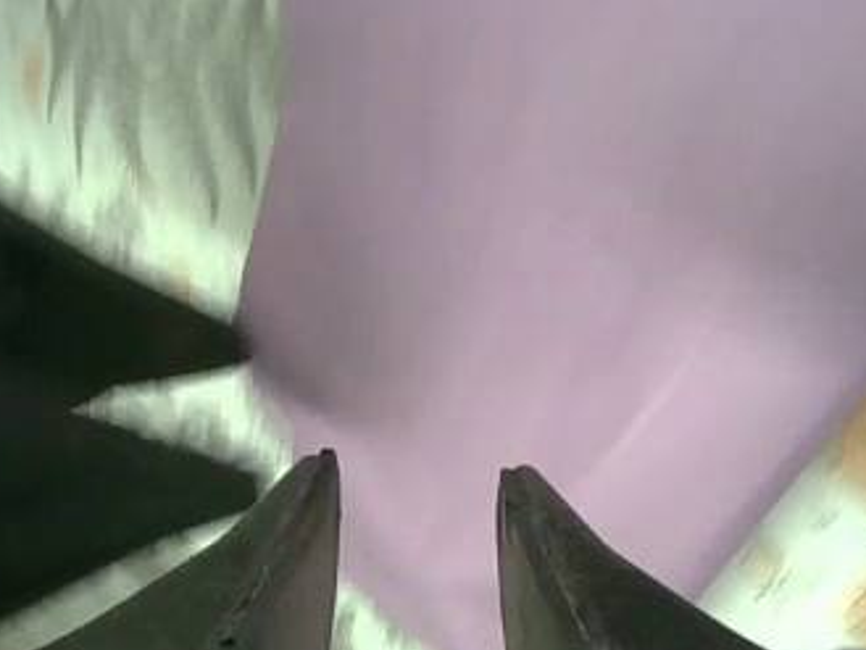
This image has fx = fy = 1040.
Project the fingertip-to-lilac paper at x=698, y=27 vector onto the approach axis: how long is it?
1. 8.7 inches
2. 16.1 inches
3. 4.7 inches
3
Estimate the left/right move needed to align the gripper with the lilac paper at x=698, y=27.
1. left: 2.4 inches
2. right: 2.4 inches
2
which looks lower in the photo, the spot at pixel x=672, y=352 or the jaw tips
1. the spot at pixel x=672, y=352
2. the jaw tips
2
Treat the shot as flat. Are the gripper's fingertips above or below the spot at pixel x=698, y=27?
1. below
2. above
1
